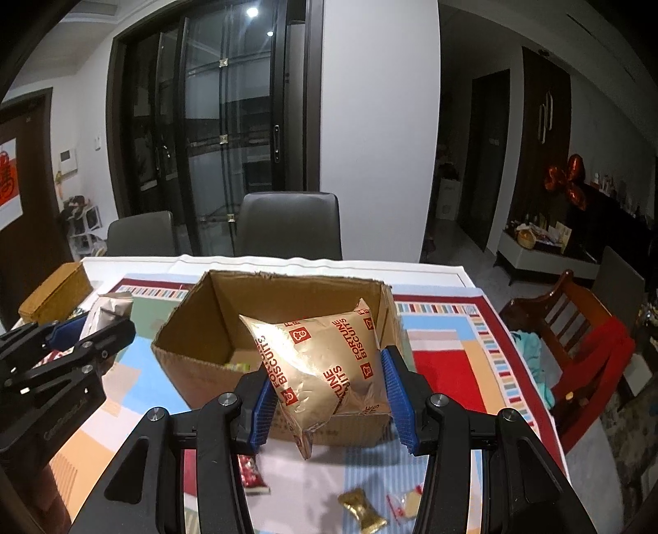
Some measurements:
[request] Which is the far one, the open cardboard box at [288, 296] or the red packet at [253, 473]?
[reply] open cardboard box
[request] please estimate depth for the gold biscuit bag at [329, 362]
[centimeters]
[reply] 9.3
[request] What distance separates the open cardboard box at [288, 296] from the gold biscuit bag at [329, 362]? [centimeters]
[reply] 22.7
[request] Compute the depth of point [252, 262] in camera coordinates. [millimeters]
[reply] 636
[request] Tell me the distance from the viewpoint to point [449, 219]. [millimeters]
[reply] 3195
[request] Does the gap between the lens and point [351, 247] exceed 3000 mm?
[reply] No.
